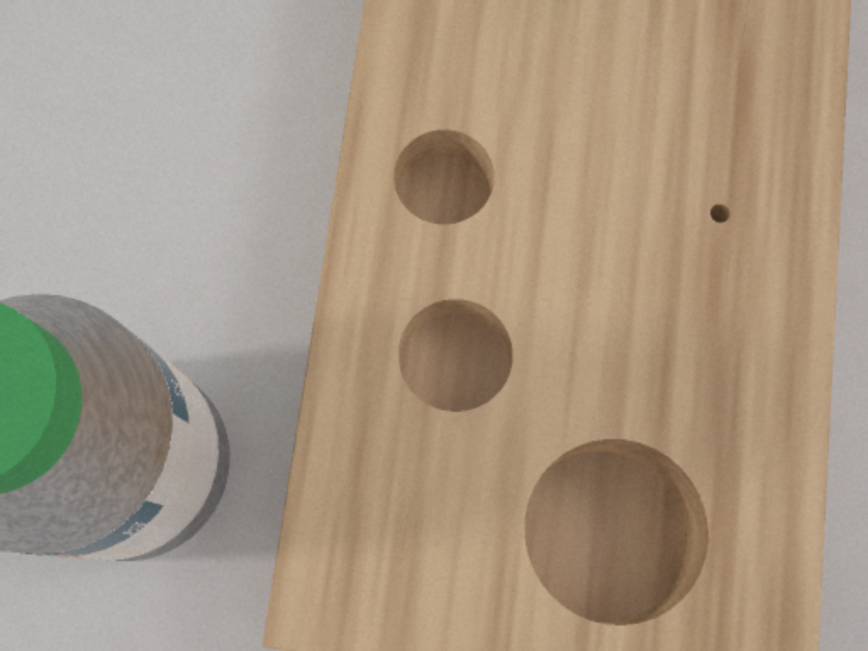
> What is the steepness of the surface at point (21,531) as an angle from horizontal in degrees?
62
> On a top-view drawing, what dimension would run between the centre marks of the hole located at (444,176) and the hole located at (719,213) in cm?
6.4
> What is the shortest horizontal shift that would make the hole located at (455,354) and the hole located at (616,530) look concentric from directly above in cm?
5.2
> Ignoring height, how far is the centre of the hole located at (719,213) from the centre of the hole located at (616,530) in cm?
7.6
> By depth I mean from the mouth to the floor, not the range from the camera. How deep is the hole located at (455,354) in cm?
1.5
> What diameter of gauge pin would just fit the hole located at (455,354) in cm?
2.6
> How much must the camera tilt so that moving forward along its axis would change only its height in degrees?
13
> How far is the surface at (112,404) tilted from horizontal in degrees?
62
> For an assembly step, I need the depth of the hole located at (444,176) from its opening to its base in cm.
1.6
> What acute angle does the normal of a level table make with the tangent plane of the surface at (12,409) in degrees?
90
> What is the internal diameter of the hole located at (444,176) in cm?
2.3
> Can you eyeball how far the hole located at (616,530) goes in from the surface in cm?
2.4
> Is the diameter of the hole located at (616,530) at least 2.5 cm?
yes
